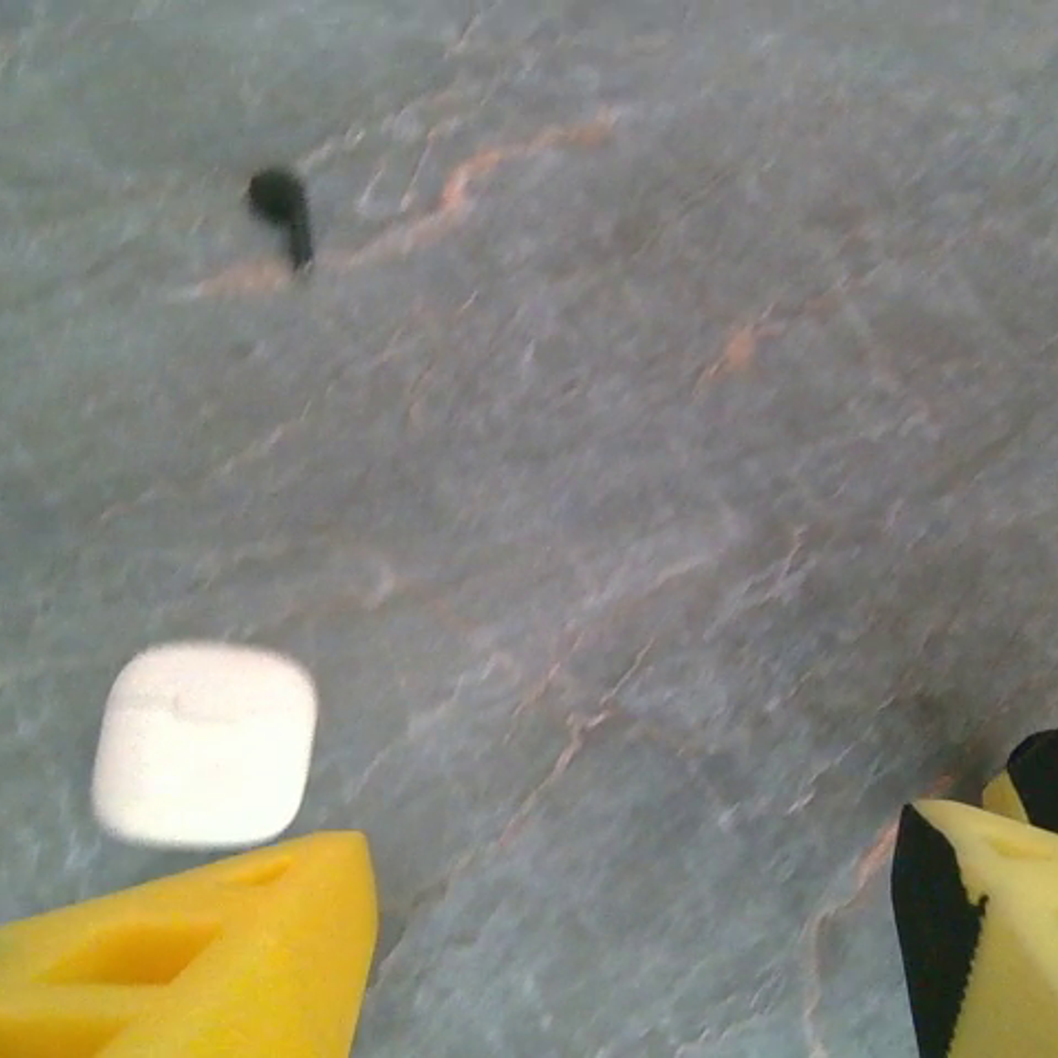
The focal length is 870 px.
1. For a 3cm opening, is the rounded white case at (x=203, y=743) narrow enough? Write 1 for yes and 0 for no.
0
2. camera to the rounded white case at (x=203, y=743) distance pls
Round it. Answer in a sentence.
By my estimate, the rounded white case at (x=203, y=743) is 19cm from the camera.
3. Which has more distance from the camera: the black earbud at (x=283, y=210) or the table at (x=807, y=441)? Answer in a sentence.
Depth comparison of the table at (x=807, y=441) and the black earbud at (x=283, y=210): the farther is the table.
